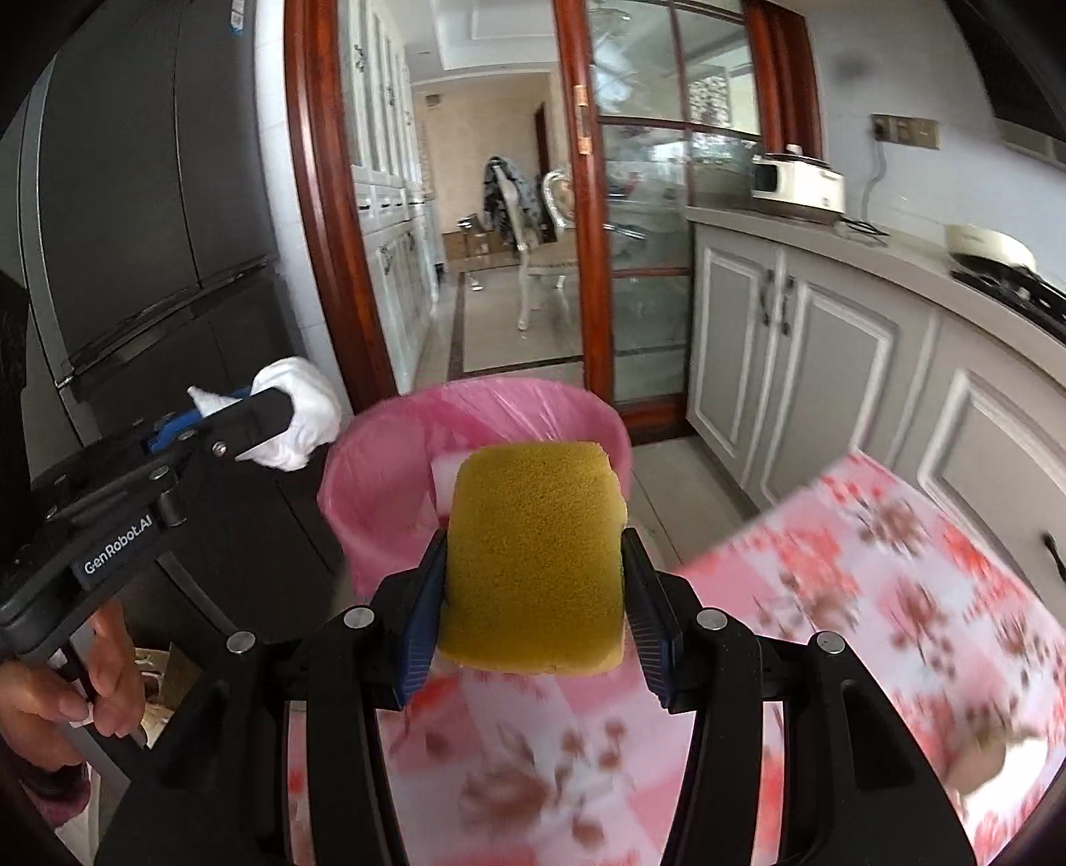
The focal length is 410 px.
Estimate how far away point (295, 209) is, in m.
0.80
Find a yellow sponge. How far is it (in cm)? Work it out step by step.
Location: (533, 554)
Endpoints: (448, 554), (621, 560)
Size in the image = √((621 − 448)² + (560 − 554)²) = 173 px
Actual size ≈ 4.5 cm
Distance from the camera = focal length × actual size ÷ size in the image = 410 × 4.5 ÷ 173 = 10.7 cm
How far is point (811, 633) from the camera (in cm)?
21.0
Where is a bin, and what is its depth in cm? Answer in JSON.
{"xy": [374, 479], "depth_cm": 34.9}
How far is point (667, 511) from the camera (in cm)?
113.7
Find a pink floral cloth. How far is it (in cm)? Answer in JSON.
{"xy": [865, 599], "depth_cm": 21.7}
